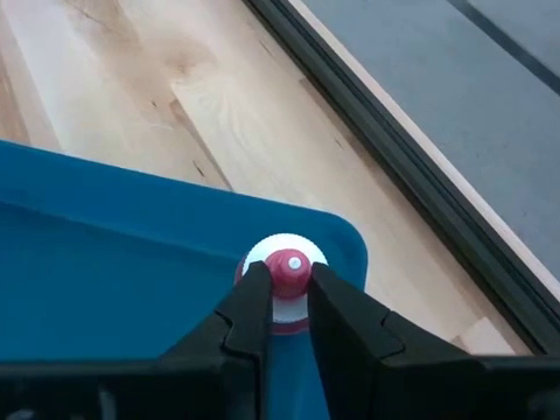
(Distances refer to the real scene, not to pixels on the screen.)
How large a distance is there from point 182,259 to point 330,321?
15.5 cm

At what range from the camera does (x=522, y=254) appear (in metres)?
0.23

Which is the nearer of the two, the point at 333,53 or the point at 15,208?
the point at 15,208

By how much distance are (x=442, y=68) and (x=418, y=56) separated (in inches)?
3.92

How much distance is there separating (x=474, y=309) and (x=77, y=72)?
31.5cm

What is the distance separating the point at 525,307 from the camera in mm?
213

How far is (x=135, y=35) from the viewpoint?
0.982 feet

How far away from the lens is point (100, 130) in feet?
0.84

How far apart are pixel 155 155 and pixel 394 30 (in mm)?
1529

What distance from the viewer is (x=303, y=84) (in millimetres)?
289

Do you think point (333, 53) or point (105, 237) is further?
point (333, 53)

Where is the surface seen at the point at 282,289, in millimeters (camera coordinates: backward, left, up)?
(-112, -1, -23)

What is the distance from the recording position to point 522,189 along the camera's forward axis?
1245 mm

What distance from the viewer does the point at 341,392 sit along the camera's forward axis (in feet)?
0.25

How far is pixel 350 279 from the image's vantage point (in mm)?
165

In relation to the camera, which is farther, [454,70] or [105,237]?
[454,70]

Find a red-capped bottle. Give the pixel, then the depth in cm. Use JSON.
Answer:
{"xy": [284, 271], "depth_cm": 11.2}

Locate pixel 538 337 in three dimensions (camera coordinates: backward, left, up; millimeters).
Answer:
(-211, -137, -68)
